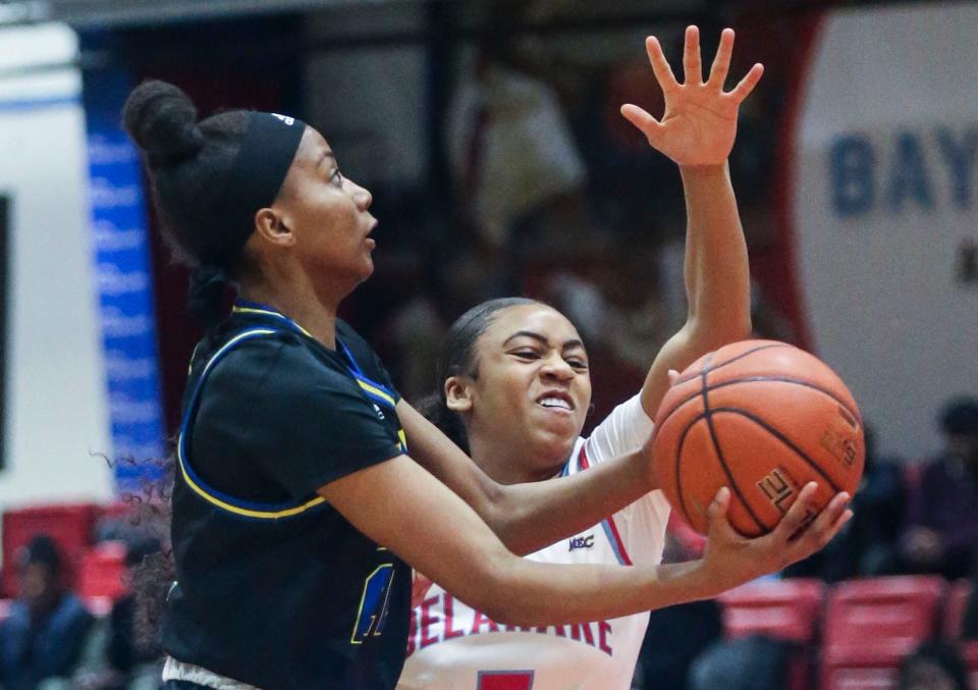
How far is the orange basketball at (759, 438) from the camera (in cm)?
499.2
